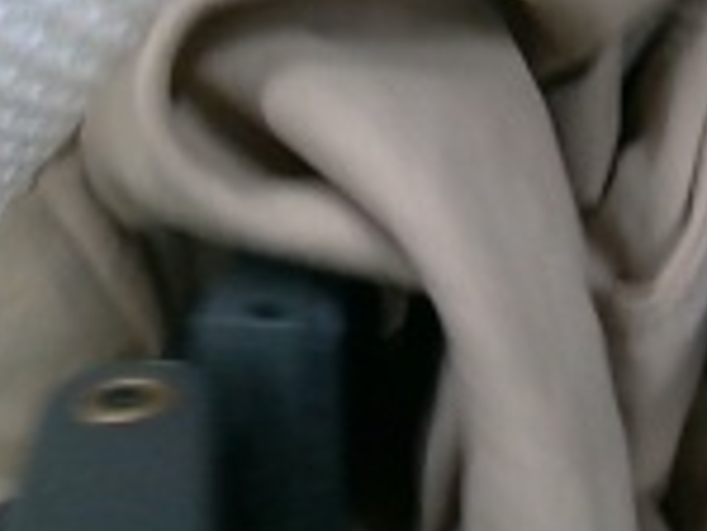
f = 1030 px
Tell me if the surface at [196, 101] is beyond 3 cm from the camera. Yes
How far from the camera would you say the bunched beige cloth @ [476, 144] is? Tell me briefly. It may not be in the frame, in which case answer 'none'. Approximately 7.9 cm.
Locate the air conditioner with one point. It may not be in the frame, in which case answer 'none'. none
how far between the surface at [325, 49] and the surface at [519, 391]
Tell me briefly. Straight line: 3.0 cm.
